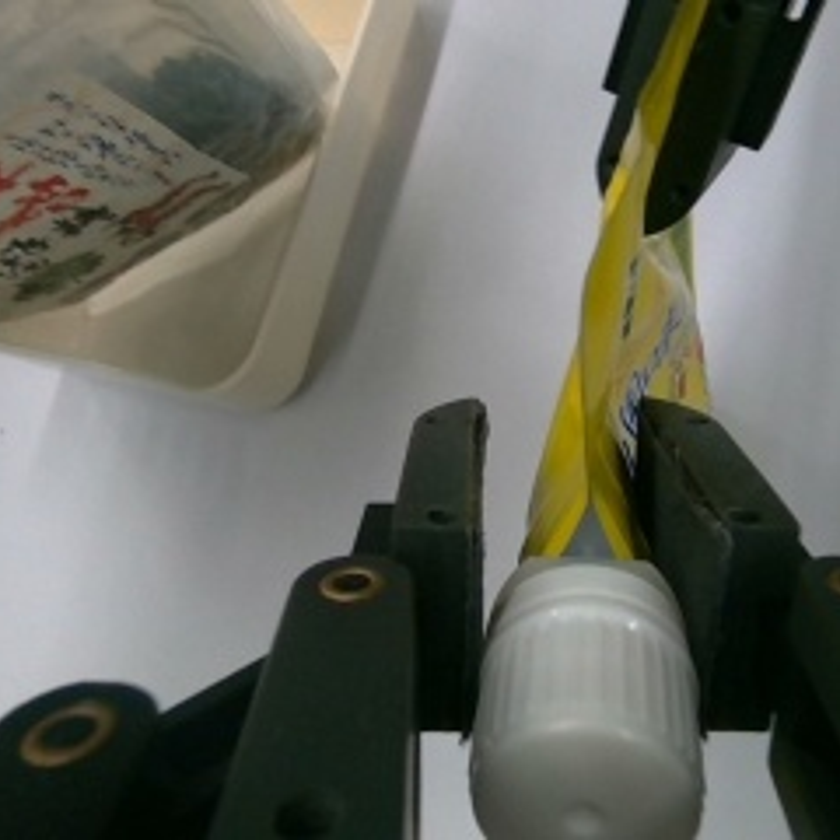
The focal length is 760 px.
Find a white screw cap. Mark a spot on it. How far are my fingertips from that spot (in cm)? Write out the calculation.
Where the fingertips would meet: pixel (545, 470), depth ≈ 11.4 cm
White screw cap: pixel (586, 761), depth ≈ 6.7 cm
Ahead = object depth - fingertip depth = 6.7 - 11.4 = -4.7 cm
Right of the fingertips ≈ 0.0 cm
Down from the fingertips ≈ 2.3 cm
Total distance = sqrt(ahead^2 + right^2 + down^2) = sqrt((-4.7)^2 + 0.0^2 + 2.3^2) = 5.2 cm
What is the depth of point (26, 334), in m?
0.331
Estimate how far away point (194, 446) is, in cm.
32.7
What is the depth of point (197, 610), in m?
0.309
